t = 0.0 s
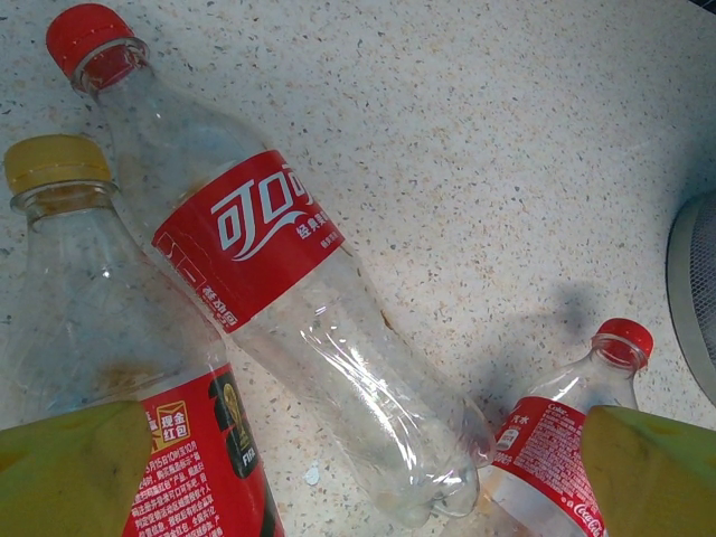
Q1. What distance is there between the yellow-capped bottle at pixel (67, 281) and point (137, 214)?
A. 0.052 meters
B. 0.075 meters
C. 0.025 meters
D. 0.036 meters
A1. D

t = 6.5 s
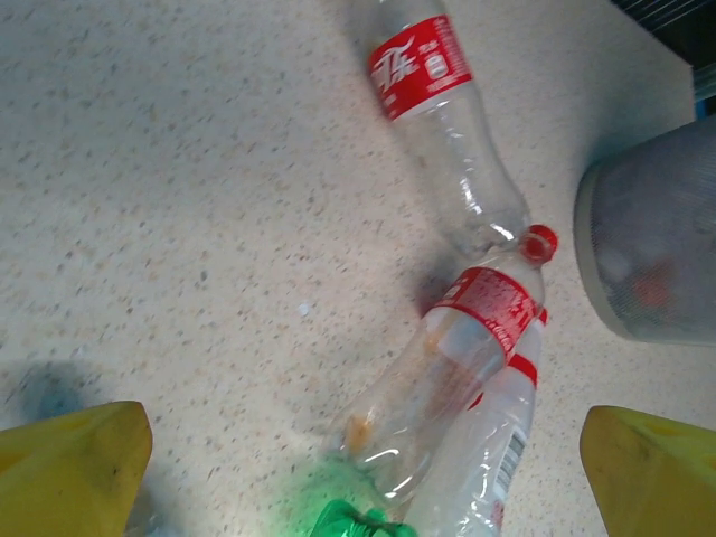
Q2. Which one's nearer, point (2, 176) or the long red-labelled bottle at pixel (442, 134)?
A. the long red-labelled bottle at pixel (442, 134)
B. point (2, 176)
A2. B

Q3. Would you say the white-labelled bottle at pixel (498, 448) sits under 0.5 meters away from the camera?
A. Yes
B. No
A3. A

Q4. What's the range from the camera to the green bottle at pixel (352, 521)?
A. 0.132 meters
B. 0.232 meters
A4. B

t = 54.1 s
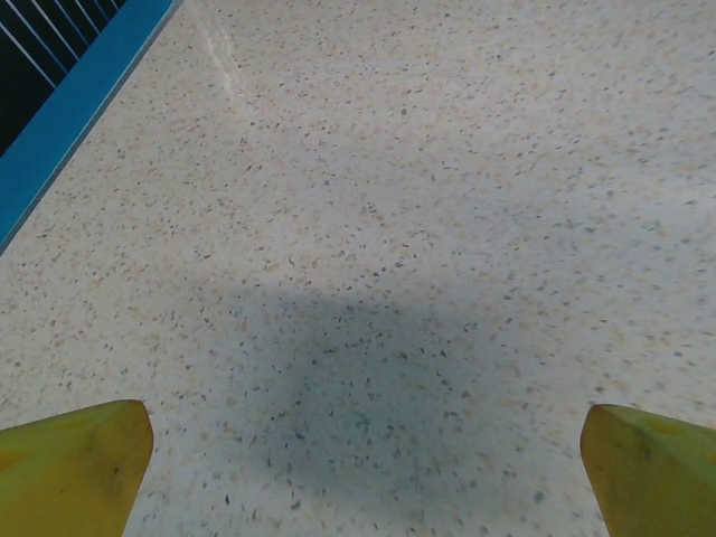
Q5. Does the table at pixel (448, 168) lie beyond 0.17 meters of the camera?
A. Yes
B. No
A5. A

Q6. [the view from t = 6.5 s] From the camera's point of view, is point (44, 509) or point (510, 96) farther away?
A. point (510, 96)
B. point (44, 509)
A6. A

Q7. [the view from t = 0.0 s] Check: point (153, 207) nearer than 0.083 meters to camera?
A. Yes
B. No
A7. B

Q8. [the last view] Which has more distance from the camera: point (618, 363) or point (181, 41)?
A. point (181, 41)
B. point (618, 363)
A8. A

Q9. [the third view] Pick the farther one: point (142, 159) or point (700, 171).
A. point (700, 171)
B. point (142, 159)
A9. B

